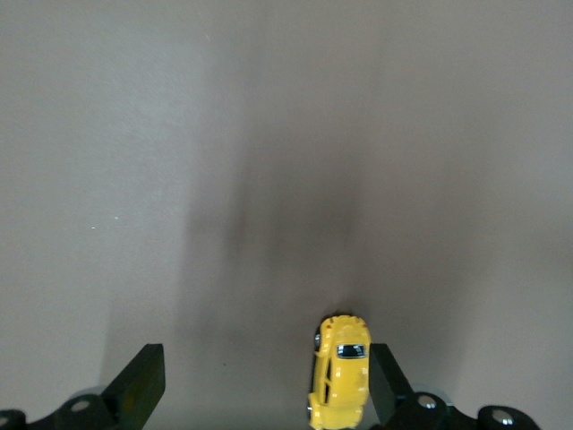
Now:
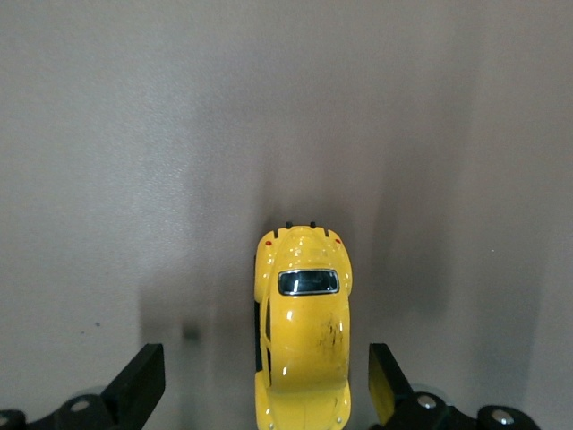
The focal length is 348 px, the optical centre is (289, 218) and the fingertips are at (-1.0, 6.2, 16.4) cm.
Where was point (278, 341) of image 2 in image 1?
[334, 382]
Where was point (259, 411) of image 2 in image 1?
[313, 415]
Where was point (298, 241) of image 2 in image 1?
[345, 327]
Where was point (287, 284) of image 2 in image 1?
[343, 351]
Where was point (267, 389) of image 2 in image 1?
[320, 404]
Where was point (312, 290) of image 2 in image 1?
[355, 355]
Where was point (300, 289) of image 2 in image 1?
[349, 354]
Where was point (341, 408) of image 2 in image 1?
[356, 414]
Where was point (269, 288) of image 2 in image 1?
[329, 352]
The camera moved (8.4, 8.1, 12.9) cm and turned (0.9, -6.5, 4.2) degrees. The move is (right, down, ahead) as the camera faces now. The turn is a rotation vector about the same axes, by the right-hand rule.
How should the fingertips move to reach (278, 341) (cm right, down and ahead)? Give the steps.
In image 1: (334, 382)
Lens distortion: small
Without the rotation = (334, 382) rotated by (-0.9, 6.5, -4.2) degrees = (388, 387)
Parallax in x = 388 - 278 = 110 px
Pixels from centre = 388 - 289 = 99 px
Depth = (focal length * move right - pixels from centre * move ahead) / parallax = (348 * 8.4 - 99 * 12.9) / 110 = (2923.2 - 1277.1) / 110 = 1646.1 / 110 = 15.0 cm
Right of the camera = (x - centre x) * depth / focal length = (278 - 289) * 15.0 / 348 = -0.5 cm
Down from the camera = (y - centre y) * depth / focal length = (341 - 218) * 15.0 / 348 = 5.3 cm
From the fingertips = (right, down, depth) - fingertips = (-0.5, 5.3, 15.0) - (-1.0, 6.2, 16.4) = (0.5, -0.9, -1.4) cm
Between the fingers? maybe
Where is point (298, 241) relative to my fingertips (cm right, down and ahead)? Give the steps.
In image 1: (345, 327)
Lens distortion: small
Without the rotation = (345, 327) rotated by (-0.9, 6.5, -4.2) degrees = (395, 330)
Parallax in x = 395 - 298 = 97 px
Pixels from centre = 395 - 289 = 106 px
Depth = (focal length * move right - pixels from centre * move ahead) / parallax = (348 * 8.4 - 106 * 12.9) / 97 = (2923.2 - 1367.4) / 97 = 1555.8 / 97 = 16.0 cm
Right of the camera = (x - centre x) * depth / focal length = (298 - 289) * 16.0 / 348 = 0.4 cm
Down from the camera = (y - centre y) * depth / focal length = (241 - 218) * 16.0 / 348 = 1.1 cm
From the fingertips = (right, down, depth) - fingertips = (0.4, 1.1, 16.0) - (-1.0, 6.2, 16.4) = (1.4, -5.1, -0.4) cm
Between the fingers? no
